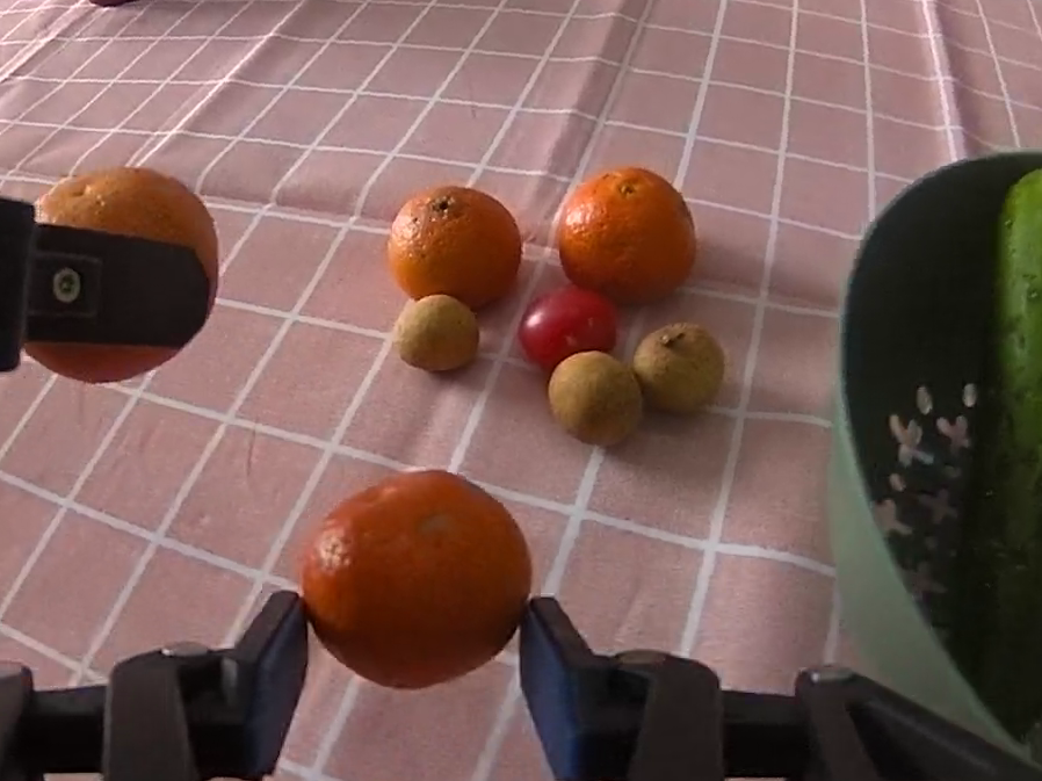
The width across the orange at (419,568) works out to 3.4 centimetres.
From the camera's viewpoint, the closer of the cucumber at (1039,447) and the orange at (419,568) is the orange.
